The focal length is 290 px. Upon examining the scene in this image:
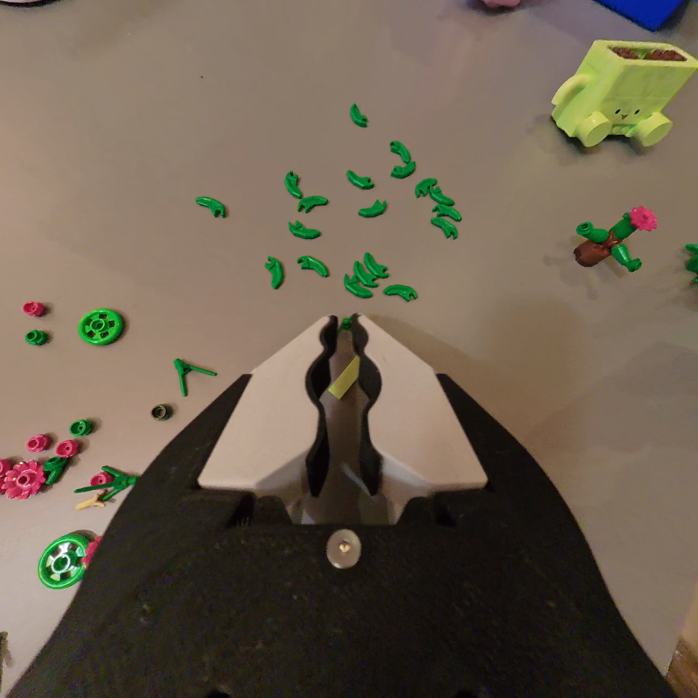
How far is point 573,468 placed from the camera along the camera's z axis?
155 mm

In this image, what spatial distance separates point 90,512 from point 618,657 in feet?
0.571

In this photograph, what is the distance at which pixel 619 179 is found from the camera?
215 millimetres

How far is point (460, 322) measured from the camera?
0.171 metres

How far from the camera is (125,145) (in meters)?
0.176

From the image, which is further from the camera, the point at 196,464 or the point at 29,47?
the point at 29,47

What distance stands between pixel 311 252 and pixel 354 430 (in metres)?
0.104

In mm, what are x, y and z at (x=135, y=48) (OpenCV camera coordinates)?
(-143, -202, 197)

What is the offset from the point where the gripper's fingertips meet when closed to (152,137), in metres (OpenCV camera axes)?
(-0.121, -0.115, 0.027)

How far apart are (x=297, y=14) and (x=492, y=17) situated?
6.51 inches

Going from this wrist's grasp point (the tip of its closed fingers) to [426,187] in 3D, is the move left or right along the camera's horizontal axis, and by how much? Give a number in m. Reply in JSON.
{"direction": "right", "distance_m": 0.051}

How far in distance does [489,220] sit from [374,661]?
0.218 m

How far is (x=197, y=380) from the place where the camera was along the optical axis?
5.74 inches

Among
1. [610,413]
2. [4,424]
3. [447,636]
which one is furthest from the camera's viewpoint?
[610,413]

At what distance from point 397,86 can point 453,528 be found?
0.279 metres

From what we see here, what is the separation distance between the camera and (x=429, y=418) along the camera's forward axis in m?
0.080

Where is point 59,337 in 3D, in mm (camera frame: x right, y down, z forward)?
(-142, -6, 143)

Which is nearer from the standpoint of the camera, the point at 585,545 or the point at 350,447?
the point at 585,545

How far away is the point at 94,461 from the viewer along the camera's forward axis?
131mm

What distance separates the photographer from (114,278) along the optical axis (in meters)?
0.154

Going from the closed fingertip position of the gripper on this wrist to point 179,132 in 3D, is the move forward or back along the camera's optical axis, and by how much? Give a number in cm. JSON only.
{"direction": "forward", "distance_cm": 3.1}

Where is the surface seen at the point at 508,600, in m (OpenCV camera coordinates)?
(0.024, 0.038, 0.044)

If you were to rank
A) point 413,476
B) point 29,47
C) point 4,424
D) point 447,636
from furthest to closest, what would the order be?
point 29,47, point 4,424, point 413,476, point 447,636

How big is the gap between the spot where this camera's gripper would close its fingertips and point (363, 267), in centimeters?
3.9

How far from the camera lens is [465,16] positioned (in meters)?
0.246

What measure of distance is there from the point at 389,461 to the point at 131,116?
0.825 ft
